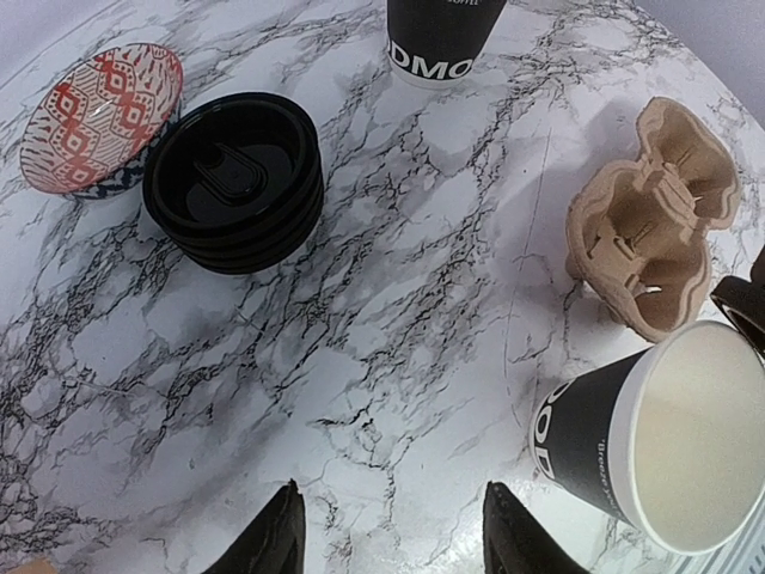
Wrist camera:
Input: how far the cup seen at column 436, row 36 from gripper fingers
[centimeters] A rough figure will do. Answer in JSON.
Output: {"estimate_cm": 25}
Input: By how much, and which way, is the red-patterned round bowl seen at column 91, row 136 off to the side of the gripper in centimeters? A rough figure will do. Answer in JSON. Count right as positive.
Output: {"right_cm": -21}
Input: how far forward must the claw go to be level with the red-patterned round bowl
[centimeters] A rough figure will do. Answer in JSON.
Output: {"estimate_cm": 18}
